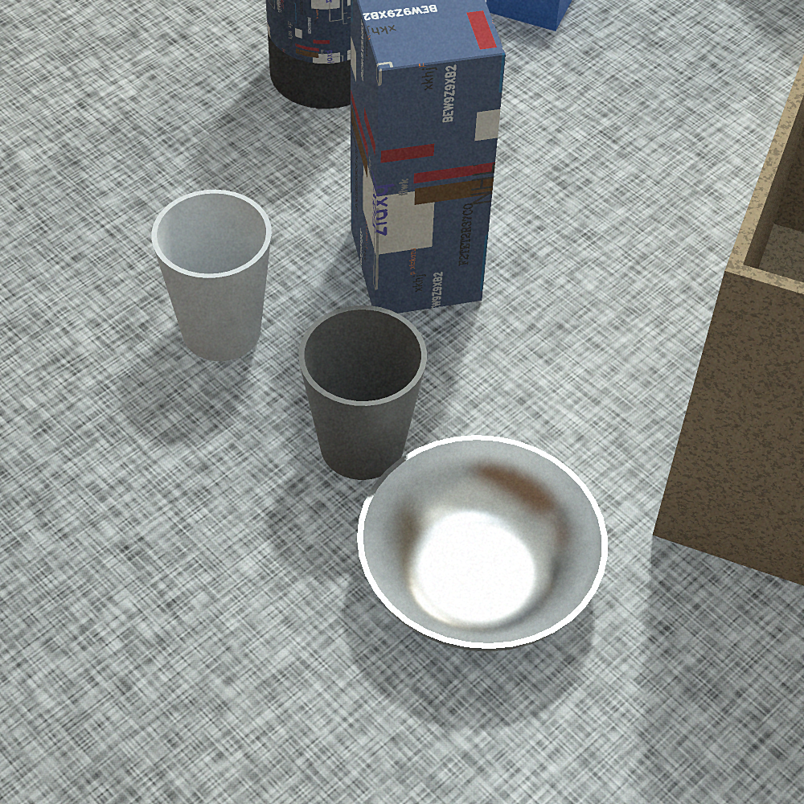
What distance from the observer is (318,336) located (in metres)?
0.885

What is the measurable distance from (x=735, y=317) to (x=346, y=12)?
404 mm

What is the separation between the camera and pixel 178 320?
0.954m

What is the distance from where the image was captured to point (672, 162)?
1.078 metres

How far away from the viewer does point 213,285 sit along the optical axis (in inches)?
35.48

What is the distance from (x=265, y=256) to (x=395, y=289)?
0.097 m

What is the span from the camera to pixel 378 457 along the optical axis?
2.956ft

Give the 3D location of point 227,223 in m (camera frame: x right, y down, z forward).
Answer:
(-0.101, -0.104, 0.948)

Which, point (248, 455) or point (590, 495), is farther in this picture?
point (248, 455)

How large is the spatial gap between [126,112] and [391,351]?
310mm

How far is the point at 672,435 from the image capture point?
94.5 cm

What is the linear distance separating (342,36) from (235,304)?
230mm

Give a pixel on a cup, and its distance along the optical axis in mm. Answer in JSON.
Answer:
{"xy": [215, 246], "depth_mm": 962}

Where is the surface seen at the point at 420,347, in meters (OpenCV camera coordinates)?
(0.010, -0.029, 0.873)

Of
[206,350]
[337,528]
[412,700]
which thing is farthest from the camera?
[206,350]

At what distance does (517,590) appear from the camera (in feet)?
2.874

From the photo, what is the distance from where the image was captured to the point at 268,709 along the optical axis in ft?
2.741

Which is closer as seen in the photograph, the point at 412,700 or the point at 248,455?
the point at 412,700
